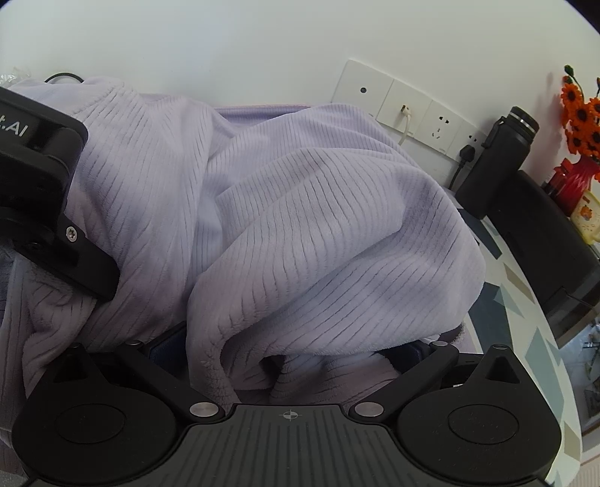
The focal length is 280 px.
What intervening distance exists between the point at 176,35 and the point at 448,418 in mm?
516

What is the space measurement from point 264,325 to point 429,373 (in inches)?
2.22

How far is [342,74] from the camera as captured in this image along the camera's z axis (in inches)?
16.90

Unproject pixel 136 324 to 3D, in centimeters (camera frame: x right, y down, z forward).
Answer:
(-6.5, 3.1, 9.4)

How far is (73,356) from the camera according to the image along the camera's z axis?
2.48 inches

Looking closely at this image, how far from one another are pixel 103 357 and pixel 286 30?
0.484 m

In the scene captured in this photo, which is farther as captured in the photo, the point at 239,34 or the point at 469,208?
the point at 469,208

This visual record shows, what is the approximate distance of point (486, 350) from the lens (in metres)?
0.246

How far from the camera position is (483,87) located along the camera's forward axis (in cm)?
44.2

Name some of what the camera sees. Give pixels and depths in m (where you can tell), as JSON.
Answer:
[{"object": "patterned tabletop", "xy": [526, 299], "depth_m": 0.372}, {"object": "black flask", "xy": [494, 161], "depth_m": 0.459}, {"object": "black box", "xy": [555, 243]}]

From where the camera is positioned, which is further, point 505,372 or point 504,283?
point 504,283

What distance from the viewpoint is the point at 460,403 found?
0.051 m

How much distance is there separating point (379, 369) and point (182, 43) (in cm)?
49.1

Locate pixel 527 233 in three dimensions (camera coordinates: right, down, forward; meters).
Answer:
(0.503, -0.032, 0.470)

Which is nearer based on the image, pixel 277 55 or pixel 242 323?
pixel 242 323

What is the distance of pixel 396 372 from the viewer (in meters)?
0.096

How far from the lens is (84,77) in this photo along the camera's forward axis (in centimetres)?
31.1

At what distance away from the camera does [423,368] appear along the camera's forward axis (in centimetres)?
7.3
